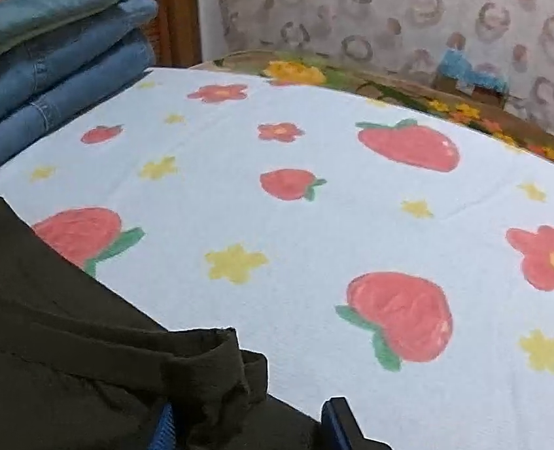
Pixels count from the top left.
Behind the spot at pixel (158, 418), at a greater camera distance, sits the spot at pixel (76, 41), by 9.8 inches.
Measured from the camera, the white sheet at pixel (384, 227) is 8.9 inches away.
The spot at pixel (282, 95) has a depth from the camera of 15.0 inches.
